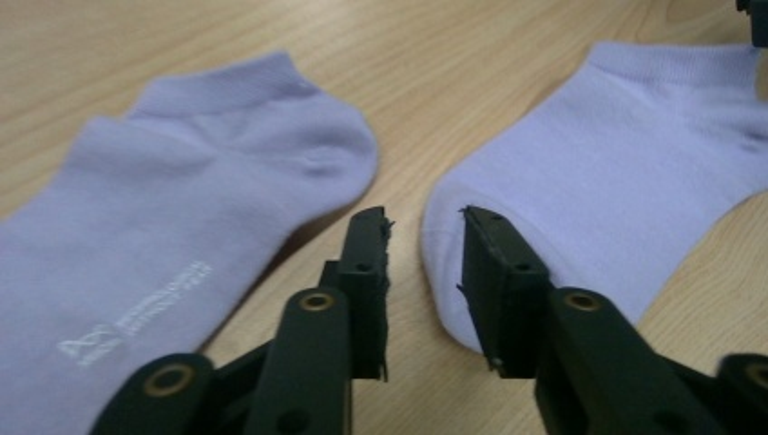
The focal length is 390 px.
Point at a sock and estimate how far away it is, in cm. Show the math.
Position in the image: (622, 167)
Opposite edges: (533, 111), (671, 272)
Apparent size = sqrt((671 - 533)^2 + (272 - 111)^2) = 212 px
Actual size: about 8.3 cm
Distance from the camera = focal length * actual size / apparent size = 390 * 8.3 / 212 = 15.3 cm
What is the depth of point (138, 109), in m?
0.148
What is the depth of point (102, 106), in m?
0.156
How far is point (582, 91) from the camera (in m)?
0.172
